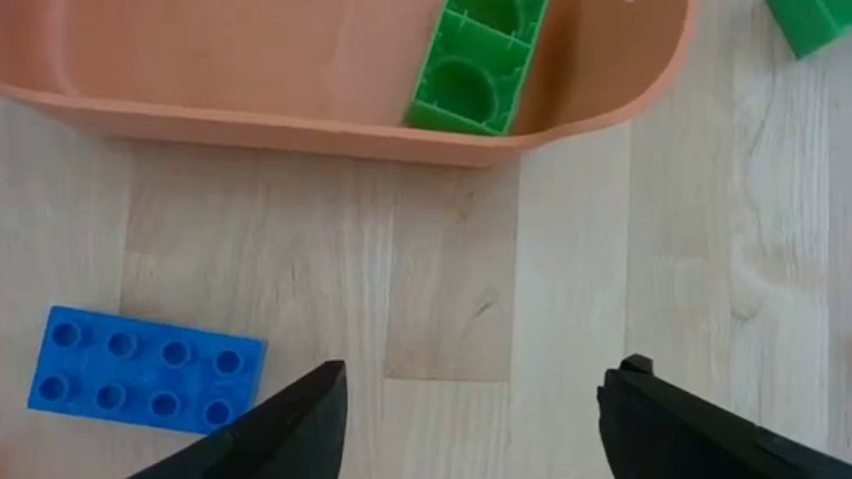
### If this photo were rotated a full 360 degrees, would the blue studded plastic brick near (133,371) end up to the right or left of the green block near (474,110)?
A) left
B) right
A

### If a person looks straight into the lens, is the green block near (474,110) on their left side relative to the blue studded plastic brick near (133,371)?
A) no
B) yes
B

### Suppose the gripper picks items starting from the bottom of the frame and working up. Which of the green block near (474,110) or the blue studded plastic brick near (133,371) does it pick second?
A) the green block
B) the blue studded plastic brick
A

